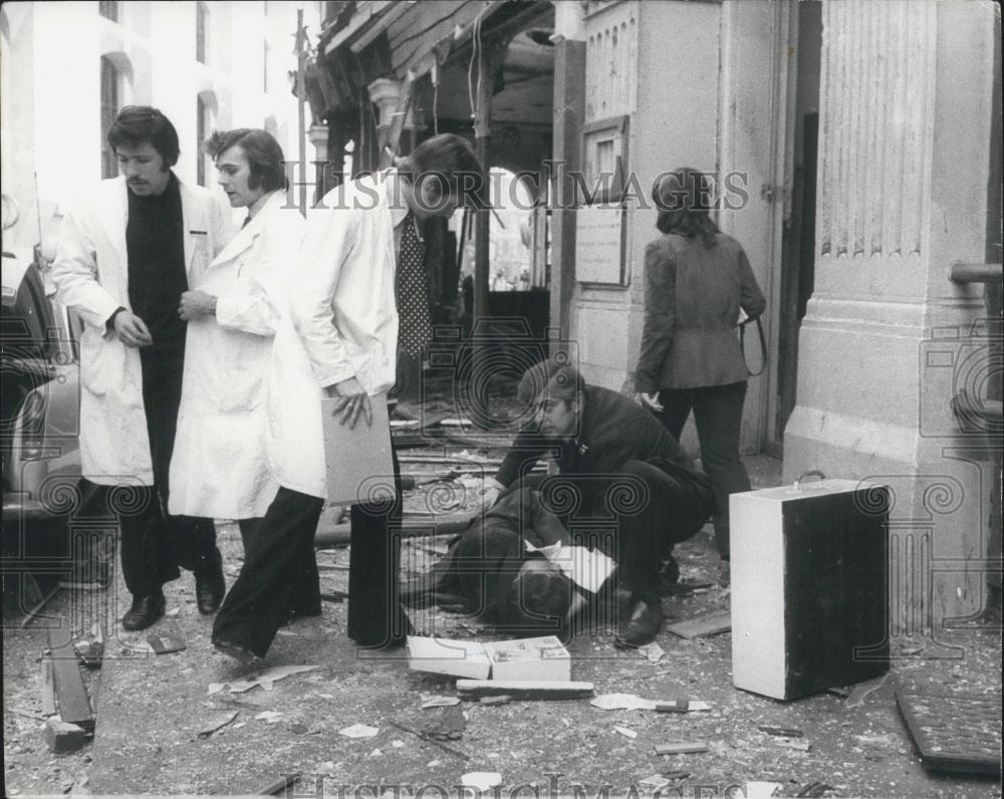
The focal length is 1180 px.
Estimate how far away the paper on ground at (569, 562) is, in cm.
469.1
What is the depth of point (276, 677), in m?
4.203
